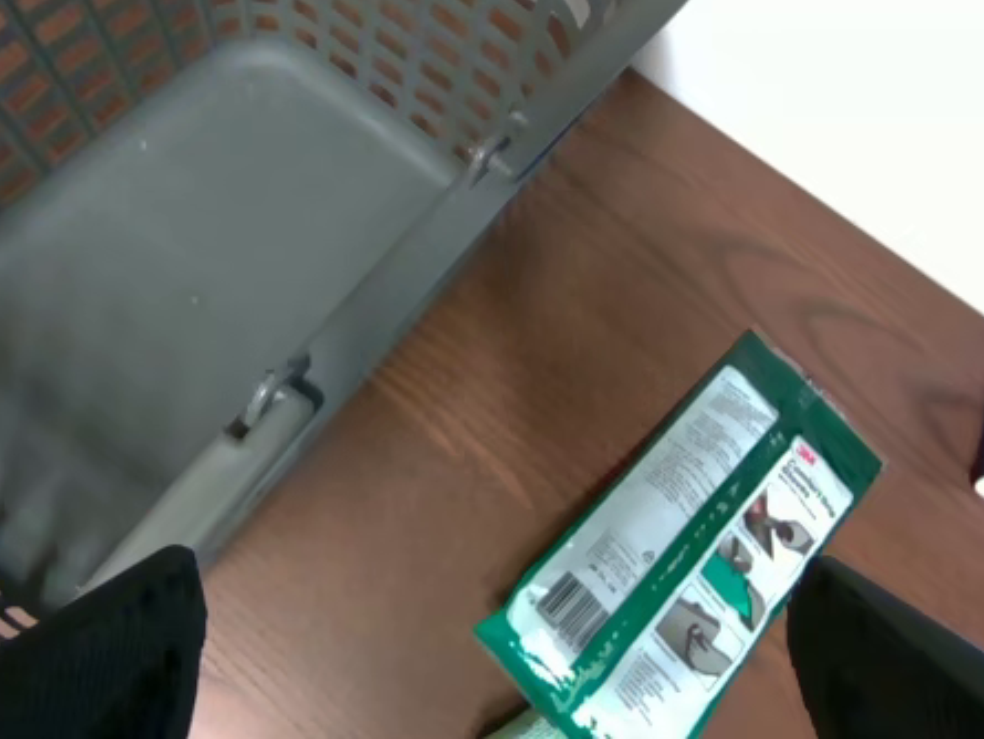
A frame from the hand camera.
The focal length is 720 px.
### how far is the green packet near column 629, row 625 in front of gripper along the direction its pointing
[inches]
9.3 inches

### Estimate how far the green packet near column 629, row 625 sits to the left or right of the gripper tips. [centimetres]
7.4 centimetres right

